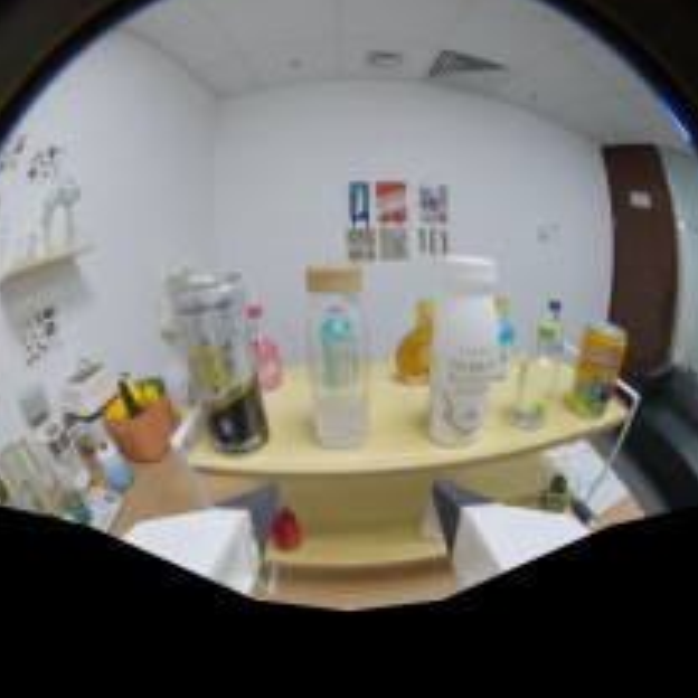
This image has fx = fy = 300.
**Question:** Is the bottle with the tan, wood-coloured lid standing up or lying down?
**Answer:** It is standing upright with its lid on.

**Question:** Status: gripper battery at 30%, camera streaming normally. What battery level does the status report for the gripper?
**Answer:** 30%

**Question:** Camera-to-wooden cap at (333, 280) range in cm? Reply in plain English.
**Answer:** The range from the camera to the wooden cap at (333, 280) is 18.7 cm.

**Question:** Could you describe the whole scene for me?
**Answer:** A two-tier pale yellow shelf stands in a white-walled room, with assorted bottles and a colourful can lined up on its top level. Small posters hang on the wall behind it, and an orange container and other items sit on the wooden surface to the left. A dark brown door is visible on the right, and the gripper's two jaws reach in from the bottom.

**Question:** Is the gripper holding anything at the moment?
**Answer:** No, its jaws are apart and there is nothing held between them.

